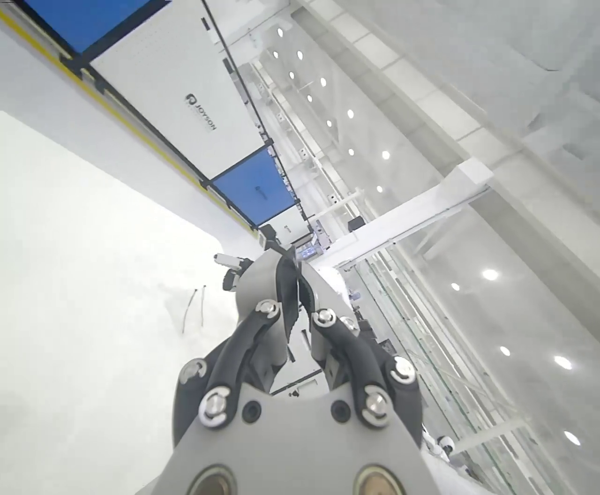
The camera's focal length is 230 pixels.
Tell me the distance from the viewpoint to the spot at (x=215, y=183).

Depth: 261.1 cm.

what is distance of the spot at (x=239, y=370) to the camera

The camera is 7.1 cm from the spot at (x=239, y=370).

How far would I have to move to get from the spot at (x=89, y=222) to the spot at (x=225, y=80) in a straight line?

Looks like 200.3 cm.

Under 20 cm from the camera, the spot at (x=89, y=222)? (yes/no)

no

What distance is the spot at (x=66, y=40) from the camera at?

Maybe 124.0 cm.

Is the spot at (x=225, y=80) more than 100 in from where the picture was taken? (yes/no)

no

